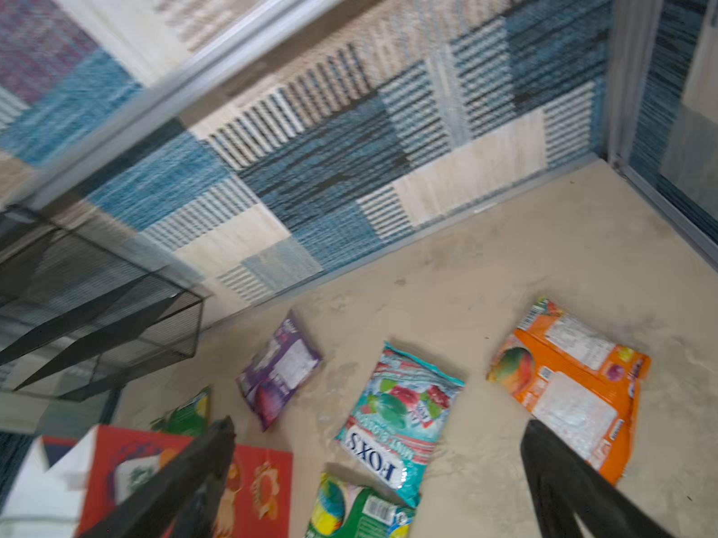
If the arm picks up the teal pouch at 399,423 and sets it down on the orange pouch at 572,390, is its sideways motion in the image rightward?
yes
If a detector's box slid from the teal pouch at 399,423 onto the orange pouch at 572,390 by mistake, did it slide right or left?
right
